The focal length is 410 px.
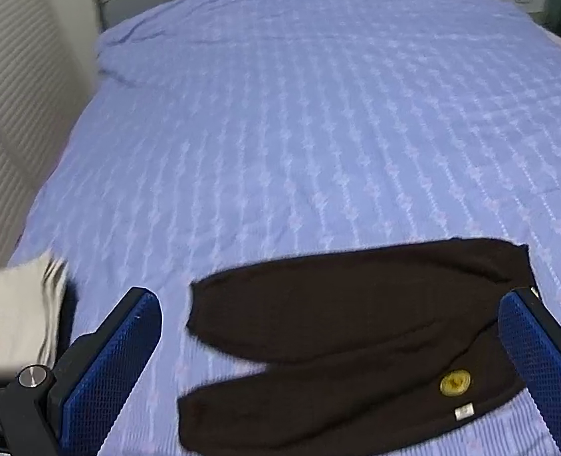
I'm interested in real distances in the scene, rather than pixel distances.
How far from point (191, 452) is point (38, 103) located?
81.98 inches

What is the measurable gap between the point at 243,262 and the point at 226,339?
0.495 feet

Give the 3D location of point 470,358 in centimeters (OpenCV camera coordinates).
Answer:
(25.8, 19.2, 50.7)

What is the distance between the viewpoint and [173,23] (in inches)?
58.98

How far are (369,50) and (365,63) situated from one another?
0.090 meters

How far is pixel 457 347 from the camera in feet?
1.692

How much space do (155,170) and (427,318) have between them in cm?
71.2

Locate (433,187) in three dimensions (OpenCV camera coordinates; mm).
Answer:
(284, -71, 715)

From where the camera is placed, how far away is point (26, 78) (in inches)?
70.33

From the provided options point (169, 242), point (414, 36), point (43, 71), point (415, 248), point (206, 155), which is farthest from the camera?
point (43, 71)

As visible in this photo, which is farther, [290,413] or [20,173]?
[20,173]

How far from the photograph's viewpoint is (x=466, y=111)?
83.3 centimetres

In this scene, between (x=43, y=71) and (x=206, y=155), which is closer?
(x=206, y=155)

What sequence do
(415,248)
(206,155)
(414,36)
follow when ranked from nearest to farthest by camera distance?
(415,248) < (206,155) < (414,36)

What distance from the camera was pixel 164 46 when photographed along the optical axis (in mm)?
1442

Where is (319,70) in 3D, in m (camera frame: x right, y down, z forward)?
(0.104, -0.442, 1.079)

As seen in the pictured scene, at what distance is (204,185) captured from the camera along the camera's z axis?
87.3cm

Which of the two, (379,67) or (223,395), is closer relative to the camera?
(223,395)

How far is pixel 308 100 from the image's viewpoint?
0.991m

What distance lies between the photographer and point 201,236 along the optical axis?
2.559 ft

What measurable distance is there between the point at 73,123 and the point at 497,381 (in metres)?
2.537

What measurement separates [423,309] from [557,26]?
2.099 meters

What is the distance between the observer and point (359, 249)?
672 mm
